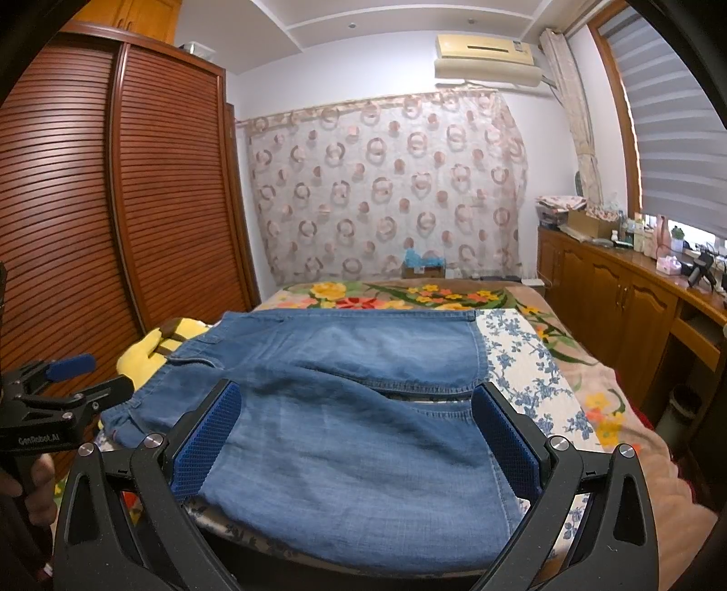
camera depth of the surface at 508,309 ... 0.52 m
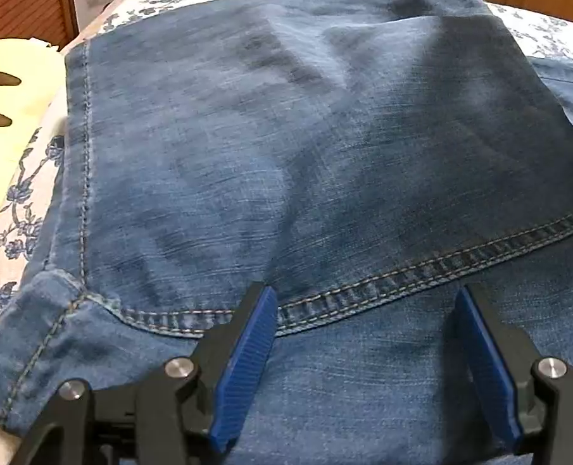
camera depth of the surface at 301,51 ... 0.18 m
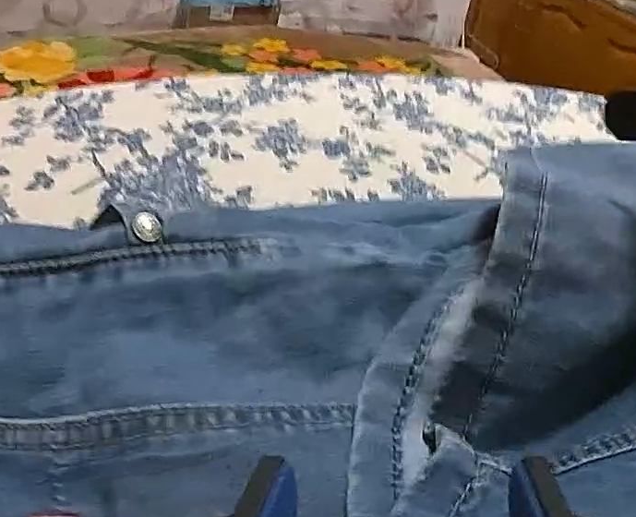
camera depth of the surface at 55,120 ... 0.34 m
